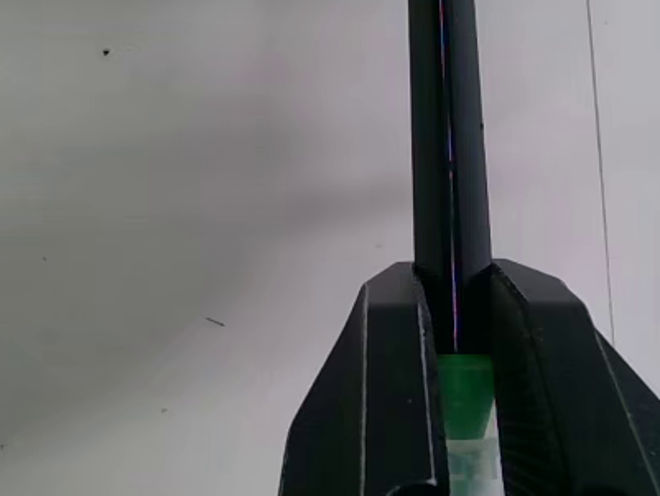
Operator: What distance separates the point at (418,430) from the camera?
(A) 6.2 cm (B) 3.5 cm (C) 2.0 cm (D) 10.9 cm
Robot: (A) 6.2 cm
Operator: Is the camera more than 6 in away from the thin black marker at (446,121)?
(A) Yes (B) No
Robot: (B) No
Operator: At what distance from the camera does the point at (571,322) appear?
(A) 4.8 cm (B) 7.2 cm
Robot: (B) 7.2 cm
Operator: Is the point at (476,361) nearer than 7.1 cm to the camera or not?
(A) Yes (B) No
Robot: (B) No
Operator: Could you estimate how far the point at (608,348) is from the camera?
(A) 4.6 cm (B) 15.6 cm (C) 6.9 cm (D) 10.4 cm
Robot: (C) 6.9 cm
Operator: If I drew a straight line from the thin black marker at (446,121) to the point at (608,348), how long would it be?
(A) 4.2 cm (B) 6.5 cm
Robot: (A) 4.2 cm
